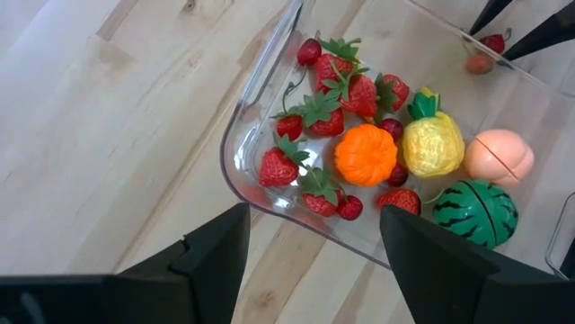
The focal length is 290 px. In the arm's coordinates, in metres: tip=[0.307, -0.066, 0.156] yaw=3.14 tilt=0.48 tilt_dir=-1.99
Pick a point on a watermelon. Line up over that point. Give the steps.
Watermelon: pixel (474, 210)
Spot straight below the gripper: (266, 201)
Error right in the picture ~ 0.154 m
Error up in the picture ~ -0.007 m
Picture right, in the arm's axes = (cos(yaw), sin(yaw)) = (cos(3.14), sin(3.14)) = (-1.000, 0.002)
Picture up, in the arm's axes = (-sin(yaw), cos(yaw)) = (-0.002, -1.000)
Move = error right * picture right + error up * picture up = 0.154 * (-1.000, 0.002) + (-0.007) * (-0.002, -1.000) = (-0.154, 0.007) m
Target = tip + move = (0.307, -0.066) + (-0.154, 0.007) = (0.153, -0.059) m
Length of the move = sqrt((-0.154)**2 + 0.007**2) = 0.154 m
Lined up to begin with (within 0.02 m)? 0.154 >= 0.02, so no
